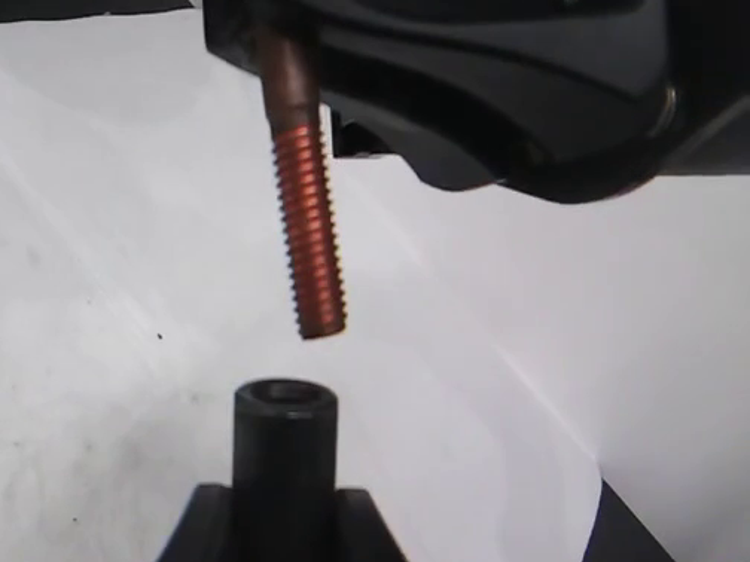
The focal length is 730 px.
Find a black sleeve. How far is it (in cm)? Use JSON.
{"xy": [281, 448], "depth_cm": 9.8}
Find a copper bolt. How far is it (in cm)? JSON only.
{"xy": [302, 223], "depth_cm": 10.4}
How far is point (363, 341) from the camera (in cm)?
48.5
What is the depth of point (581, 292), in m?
0.509
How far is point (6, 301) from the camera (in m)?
0.358
